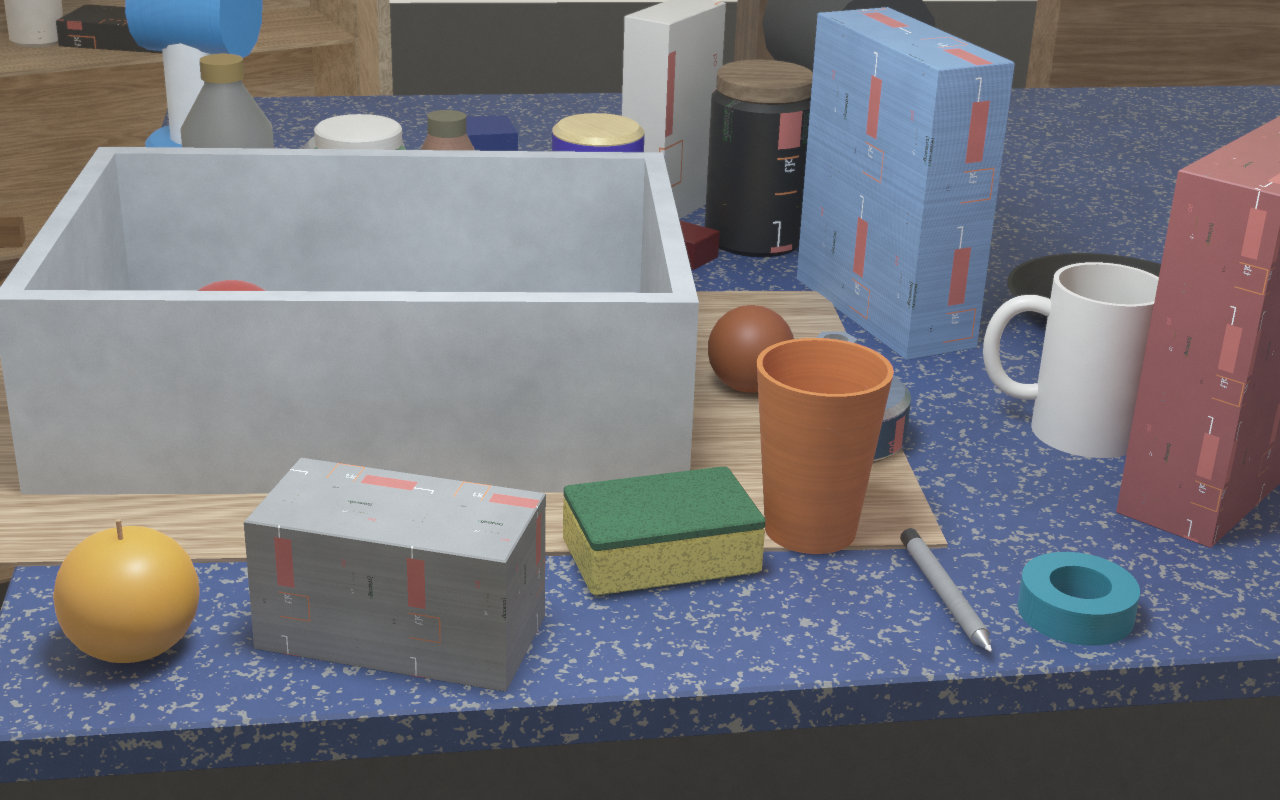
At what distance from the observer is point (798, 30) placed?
134.6 cm

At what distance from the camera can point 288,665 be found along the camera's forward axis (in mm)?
826

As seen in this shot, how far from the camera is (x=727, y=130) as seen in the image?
1289 mm

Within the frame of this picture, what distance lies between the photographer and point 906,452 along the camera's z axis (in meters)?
1.045

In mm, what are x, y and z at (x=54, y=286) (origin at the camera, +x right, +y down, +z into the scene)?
(-339, -66, 979)

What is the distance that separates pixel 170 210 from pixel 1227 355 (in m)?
0.684

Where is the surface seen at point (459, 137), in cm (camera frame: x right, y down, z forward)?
(-13.8, -20.1, 129.7)

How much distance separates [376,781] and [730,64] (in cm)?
104.7

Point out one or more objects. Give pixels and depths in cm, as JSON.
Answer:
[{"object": "jar", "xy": [758, 156], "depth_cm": 128.6}, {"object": "sponge", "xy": [662, 530], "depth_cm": 88.1}]

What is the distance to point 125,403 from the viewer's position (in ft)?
3.077

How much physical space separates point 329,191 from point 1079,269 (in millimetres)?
497

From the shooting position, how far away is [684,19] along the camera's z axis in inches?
51.86

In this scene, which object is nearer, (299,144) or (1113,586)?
(1113,586)

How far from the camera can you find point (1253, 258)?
0.881 metres

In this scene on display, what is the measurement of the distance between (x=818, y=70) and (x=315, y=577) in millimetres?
586

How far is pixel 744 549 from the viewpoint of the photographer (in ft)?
2.947

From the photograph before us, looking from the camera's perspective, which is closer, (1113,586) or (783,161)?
(1113,586)

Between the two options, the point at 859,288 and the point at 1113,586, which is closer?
the point at 1113,586
